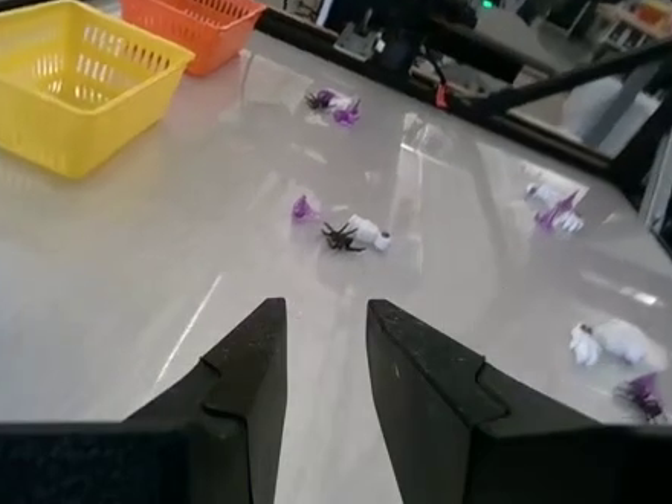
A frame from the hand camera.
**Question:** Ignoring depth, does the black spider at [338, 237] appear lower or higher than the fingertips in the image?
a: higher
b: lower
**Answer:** a

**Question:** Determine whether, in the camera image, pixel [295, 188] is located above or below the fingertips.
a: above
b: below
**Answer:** a

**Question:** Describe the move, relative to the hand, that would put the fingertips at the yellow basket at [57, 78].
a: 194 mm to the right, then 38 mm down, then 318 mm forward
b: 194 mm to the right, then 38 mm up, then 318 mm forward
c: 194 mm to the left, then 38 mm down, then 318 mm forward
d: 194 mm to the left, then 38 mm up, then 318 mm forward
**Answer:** d

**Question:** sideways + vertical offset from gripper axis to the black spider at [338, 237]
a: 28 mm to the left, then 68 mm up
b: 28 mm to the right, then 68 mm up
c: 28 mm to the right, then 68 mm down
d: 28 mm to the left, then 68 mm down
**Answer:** c

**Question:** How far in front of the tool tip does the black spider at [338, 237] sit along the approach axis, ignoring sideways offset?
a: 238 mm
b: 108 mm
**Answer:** a

